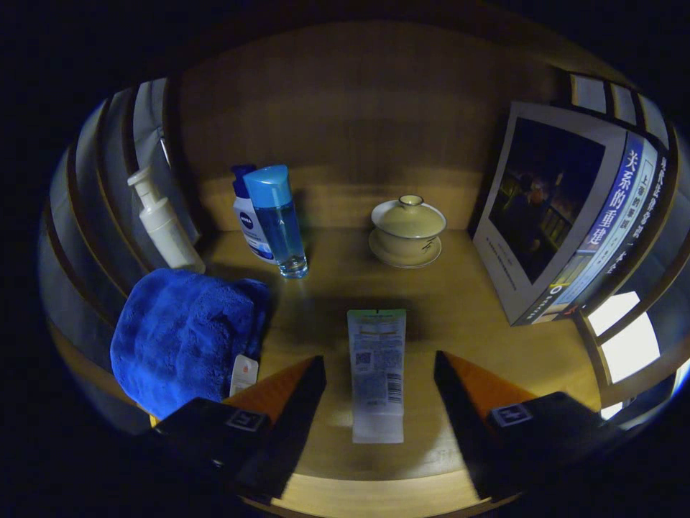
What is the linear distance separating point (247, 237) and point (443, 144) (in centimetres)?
27.6

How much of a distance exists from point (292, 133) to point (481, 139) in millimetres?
235

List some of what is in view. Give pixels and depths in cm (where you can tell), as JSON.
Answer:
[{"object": "blue label", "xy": [248, 223], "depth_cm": 25.7}, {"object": "cream lidded cup", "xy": [407, 230], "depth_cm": 23.2}, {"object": "flat white tube", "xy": [377, 374]}, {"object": "blue towel", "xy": [182, 338]}, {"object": "wooden back wall", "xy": [358, 115], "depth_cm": 22.5}, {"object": "clear blue bottle", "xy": [279, 219]}]

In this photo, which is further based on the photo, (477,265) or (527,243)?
(477,265)

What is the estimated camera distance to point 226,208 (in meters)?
0.340

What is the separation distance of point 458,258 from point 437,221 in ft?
0.267

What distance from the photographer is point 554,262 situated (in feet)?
0.453

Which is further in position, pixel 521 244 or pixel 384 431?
pixel 521 244

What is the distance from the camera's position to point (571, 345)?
6.10 inches

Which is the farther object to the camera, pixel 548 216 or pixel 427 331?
pixel 427 331

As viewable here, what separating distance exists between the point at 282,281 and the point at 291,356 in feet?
0.350

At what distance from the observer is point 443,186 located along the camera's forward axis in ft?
0.928

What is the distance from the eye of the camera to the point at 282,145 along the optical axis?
10.23 inches

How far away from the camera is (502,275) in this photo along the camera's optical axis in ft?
0.740

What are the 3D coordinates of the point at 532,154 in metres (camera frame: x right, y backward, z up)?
(0.175, -0.150, 0.122)

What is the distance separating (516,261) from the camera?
198 mm

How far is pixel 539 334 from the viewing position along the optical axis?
18.0cm

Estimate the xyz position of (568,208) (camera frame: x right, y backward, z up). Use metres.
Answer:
(0.171, -0.116, 0.049)
